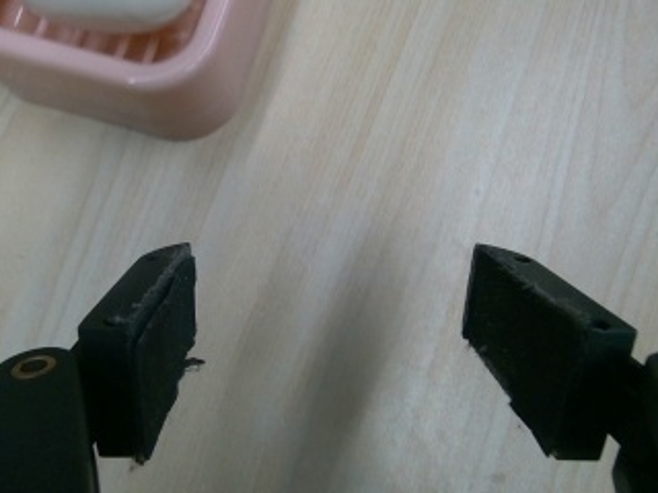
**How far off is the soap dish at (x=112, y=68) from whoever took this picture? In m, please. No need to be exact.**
0.11 m

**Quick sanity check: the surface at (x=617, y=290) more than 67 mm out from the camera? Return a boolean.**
True

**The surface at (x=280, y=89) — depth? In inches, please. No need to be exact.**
6 in

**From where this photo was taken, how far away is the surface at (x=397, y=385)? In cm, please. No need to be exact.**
14 cm

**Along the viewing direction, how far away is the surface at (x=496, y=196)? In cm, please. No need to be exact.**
15 cm

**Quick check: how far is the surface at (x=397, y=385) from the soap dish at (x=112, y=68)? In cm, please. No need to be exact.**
12 cm

